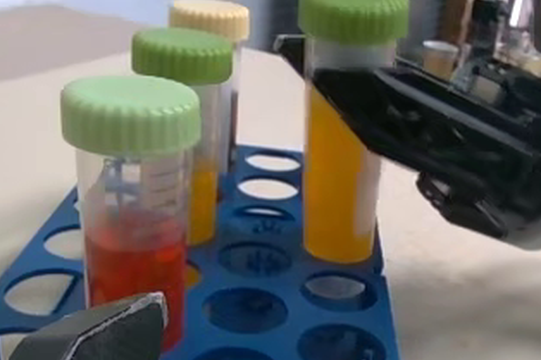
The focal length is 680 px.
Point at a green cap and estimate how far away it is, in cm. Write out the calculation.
Position in the image: (111, 116)
Endpoints: (62, 116), (198, 116)
Size in pixels = 198 - 62 = 136 px
Actual size: about 3.3 cm
Depth = focal length * actual size / size in pixels = 680 * 3.3 / 136 = 16.5 cm
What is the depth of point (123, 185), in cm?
17.1
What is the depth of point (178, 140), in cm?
16.9
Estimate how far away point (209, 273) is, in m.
0.242
